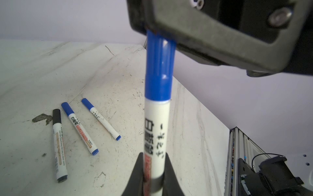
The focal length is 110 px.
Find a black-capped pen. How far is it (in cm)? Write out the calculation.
Location: (58, 146)
Opposite edges: (56, 108), (62, 181)
Size in pixels = sqrt((62 - 56)^2 + (181 - 108)^2) = 73 px
Actual size: about 13.7 cm
Distance = focal length * actual size / size in pixels = 110 * 13.7 / 73 = 20.6 cm
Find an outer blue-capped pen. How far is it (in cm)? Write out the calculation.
Location: (101, 118)
Opposite edges: (83, 98), (119, 139)
Size in pixels = sqrt((119 - 83)^2 + (139 - 98)^2) = 55 px
Actual size: about 13.9 cm
Distance = focal length * actual size / size in pixels = 110 * 13.9 / 55 = 27.8 cm
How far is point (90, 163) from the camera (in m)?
0.22
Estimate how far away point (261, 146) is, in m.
0.58
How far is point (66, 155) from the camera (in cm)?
21.4
